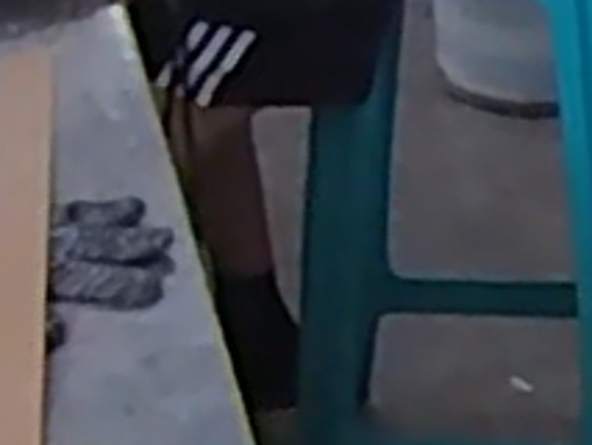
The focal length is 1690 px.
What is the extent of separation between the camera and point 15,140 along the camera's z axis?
38.26 inches

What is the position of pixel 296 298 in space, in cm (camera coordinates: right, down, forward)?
(0.0, 8.5, 189.1)

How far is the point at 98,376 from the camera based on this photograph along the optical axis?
0.74 m

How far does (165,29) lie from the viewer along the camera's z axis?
1440 mm

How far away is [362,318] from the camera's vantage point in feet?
6.23

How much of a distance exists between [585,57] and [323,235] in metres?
0.33

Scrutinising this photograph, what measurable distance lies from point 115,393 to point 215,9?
75.6 centimetres

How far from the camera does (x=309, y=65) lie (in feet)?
4.86

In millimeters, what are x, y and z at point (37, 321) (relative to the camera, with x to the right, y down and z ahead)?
(-120, 46, 780)

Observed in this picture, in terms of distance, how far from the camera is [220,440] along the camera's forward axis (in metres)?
0.70

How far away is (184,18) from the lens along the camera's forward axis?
143.7 centimetres

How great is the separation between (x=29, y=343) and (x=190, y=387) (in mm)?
81

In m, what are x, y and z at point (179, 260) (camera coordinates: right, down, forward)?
(-0.058, 0.019, 0.837)

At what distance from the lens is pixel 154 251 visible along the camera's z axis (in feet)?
2.75

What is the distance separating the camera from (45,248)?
0.84 metres
